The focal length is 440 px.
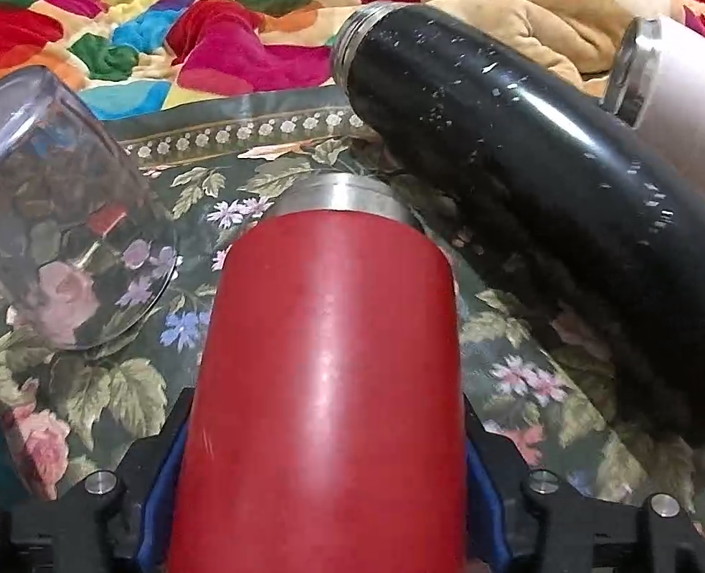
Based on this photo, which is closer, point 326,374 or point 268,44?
point 326,374

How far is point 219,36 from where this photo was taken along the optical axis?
36.9 centimetres

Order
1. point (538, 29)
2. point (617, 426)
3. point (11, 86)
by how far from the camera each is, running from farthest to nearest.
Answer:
point (538, 29), point (617, 426), point (11, 86)

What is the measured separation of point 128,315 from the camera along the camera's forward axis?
0.143 metres

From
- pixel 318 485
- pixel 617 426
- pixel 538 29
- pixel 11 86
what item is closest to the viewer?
pixel 318 485

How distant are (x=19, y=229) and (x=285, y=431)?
9.7 centimetres

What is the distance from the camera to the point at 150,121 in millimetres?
328

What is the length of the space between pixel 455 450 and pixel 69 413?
0.411 ft

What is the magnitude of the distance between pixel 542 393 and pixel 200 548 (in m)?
0.110

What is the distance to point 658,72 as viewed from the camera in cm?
13.0

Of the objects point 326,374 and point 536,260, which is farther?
point 536,260

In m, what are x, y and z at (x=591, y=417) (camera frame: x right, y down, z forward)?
(0.079, 0.042, 0.125)

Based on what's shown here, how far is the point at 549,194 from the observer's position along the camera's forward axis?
0.119 meters

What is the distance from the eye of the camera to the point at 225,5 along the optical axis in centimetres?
41.6

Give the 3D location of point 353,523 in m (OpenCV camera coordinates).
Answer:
(0.001, 0.038, 0.065)

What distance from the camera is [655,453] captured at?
117 mm

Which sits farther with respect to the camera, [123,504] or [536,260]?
[536,260]

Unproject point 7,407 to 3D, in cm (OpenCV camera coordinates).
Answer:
(-12.8, 4.6, 12.3)

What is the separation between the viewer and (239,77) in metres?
0.348

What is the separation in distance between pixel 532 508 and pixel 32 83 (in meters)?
0.165

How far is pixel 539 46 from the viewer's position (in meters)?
0.417

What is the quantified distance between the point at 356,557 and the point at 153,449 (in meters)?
0.049

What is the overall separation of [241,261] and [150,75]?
1.496 feet
